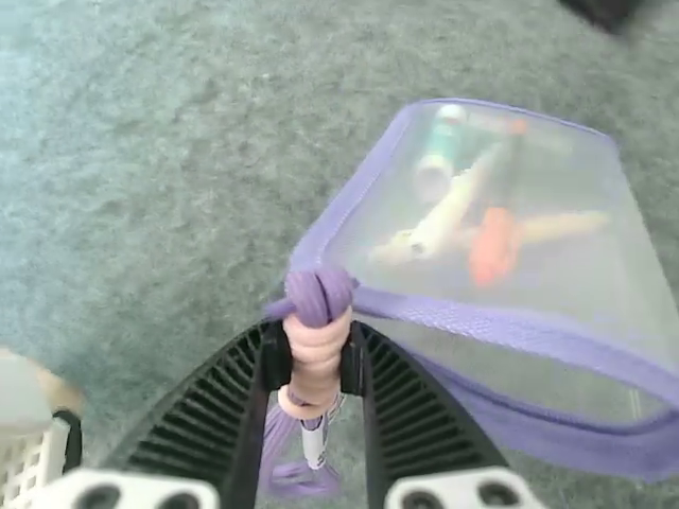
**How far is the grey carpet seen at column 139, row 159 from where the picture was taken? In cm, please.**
30.8 cm

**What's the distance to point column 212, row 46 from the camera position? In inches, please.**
13.1 in

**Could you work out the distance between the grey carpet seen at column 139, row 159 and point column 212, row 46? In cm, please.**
9.6 cm

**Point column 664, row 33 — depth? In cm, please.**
32.0 cm

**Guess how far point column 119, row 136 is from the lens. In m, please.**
0.315 m

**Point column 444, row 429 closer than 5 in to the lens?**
yes

